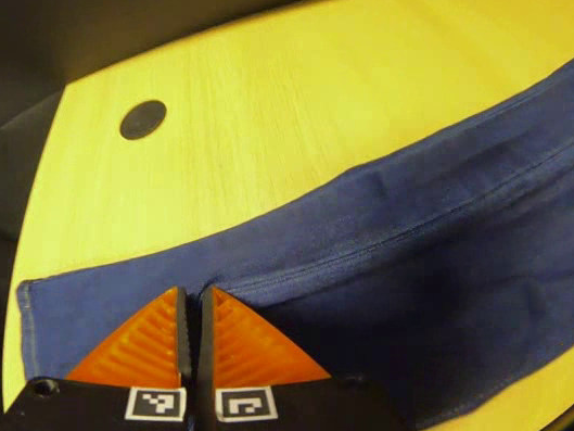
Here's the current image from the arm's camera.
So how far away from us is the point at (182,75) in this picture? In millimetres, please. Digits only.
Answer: 323
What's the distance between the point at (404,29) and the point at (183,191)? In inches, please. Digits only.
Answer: 11.1
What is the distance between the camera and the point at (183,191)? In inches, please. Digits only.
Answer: 10.0
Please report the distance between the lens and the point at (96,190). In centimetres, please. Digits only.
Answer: 27.1
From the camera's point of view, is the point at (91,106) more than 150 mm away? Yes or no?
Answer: yes
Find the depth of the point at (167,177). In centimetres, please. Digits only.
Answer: 26.3
